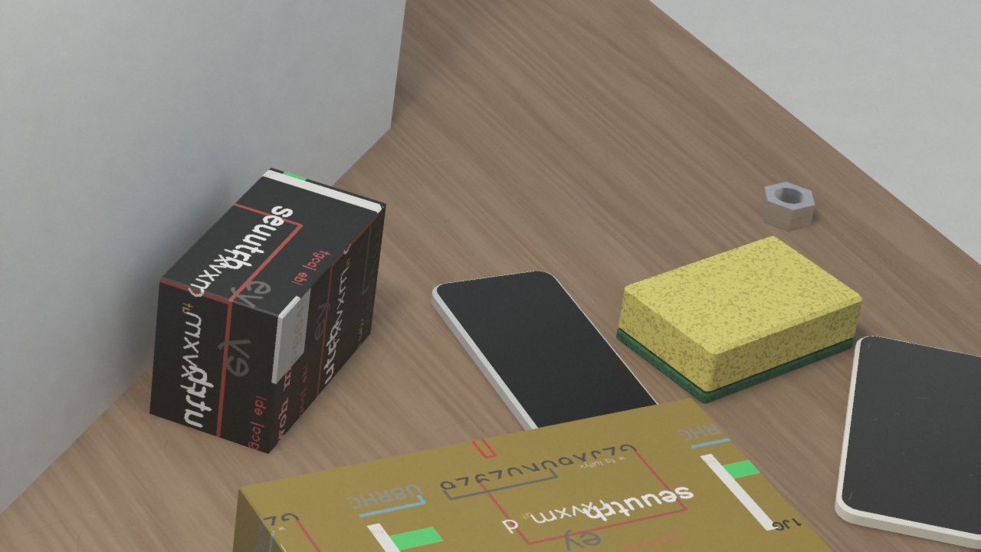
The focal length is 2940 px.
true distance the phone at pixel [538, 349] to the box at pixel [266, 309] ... 0.17 meters
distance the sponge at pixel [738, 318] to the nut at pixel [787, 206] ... 0.15 meters
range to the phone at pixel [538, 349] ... 1.42 meters
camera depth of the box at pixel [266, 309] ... 1.30 meters
